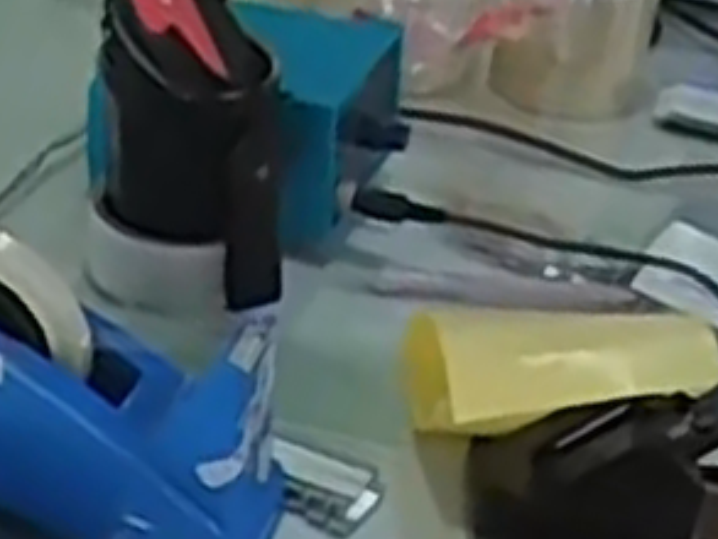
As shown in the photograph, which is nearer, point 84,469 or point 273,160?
point 84,469

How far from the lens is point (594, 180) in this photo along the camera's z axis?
104.4 centimetres

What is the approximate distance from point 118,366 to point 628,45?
18.33 inches

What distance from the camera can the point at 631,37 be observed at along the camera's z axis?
3.388 feet

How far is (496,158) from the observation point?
1.030 metres

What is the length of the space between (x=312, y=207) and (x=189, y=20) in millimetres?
145

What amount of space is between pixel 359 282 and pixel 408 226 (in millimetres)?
39

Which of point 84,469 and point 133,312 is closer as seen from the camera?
point 84,469

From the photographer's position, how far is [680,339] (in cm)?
73.5

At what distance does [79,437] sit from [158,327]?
194 millimetres

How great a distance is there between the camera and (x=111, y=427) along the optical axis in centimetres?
67.8

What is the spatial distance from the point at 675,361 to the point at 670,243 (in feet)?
0.708

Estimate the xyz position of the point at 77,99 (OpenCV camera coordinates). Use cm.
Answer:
(-15.5, -9.4, 93.1)

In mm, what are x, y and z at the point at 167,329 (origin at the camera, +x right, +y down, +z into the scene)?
(-98, 31, 868)

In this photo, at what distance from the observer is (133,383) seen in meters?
0.695

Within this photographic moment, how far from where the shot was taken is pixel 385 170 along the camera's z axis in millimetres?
933

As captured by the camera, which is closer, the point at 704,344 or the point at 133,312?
the point at 704,344

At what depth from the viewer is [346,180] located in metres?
0.896

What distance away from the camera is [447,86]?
1045 mm

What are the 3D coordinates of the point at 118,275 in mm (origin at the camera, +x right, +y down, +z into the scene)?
(-122, 3, 858)

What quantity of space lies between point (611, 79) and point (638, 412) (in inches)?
14.96
